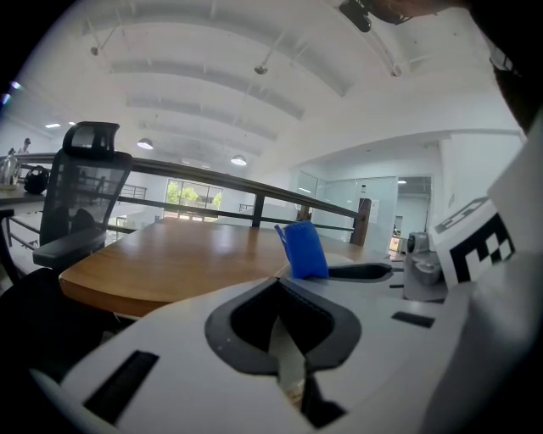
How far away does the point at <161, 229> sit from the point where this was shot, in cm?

around 33.5cm

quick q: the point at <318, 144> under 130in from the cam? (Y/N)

Y

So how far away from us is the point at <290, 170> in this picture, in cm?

around 374.1cm

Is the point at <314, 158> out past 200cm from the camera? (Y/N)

Y

